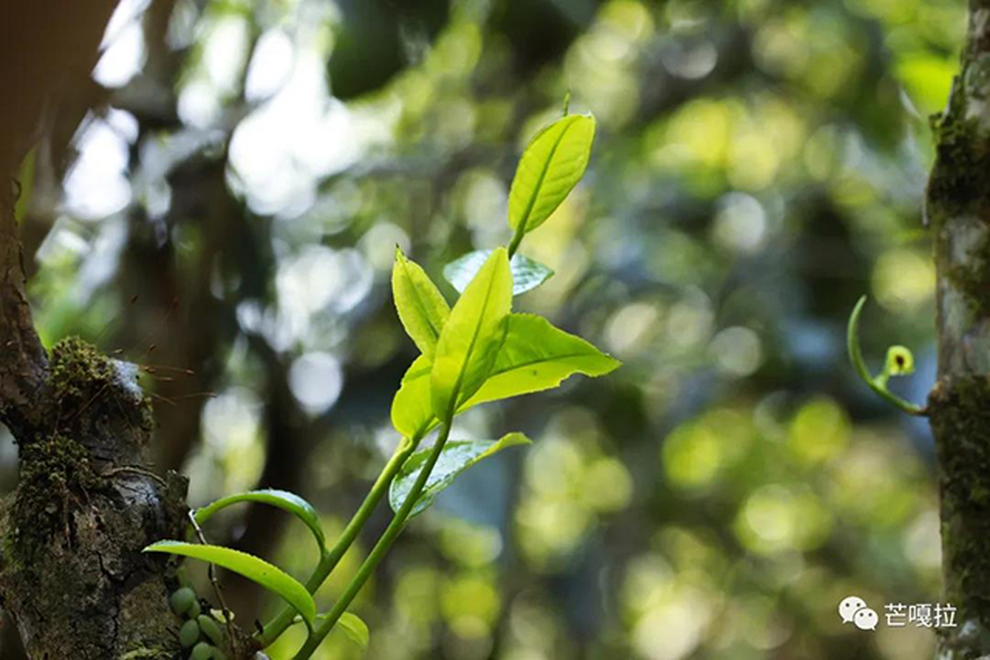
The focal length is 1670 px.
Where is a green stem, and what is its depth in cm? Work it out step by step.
Position in the image: (342, 541)
Endpoints: (263, 646), (416, 439)
Span in the image = sqrt((416 - 263)^2 + (646 - 439)^2) = 257 px
Real span: about 5.8 cm
Depth = focal length * real span / span in the image = 1670 * 5.8 / 257 = 37.7 cm
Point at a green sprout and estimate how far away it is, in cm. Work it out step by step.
Position in the image: (890, 365)
Endpoints: (850, 317), (916, 415)
Span in the image = sqrt((916 - 850)^2 + (415 - 317)^2) = 118 px
Real span: about 3.4 cm
Depth = focal length * real span / span in the image = 1670 * 3.4 / 118 = 48.1 cm
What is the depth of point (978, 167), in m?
0.474
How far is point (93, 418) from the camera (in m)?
0.376
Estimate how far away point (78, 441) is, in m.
0.371
